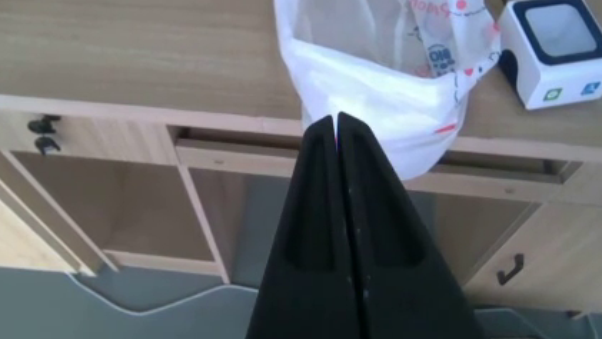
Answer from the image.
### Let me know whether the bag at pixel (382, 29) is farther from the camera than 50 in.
nope

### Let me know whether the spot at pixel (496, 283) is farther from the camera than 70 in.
nope

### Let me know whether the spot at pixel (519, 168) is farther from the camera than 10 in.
yep

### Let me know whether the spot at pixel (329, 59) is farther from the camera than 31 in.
nope

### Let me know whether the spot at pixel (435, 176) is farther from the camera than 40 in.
nope

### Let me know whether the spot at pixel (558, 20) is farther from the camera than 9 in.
yep

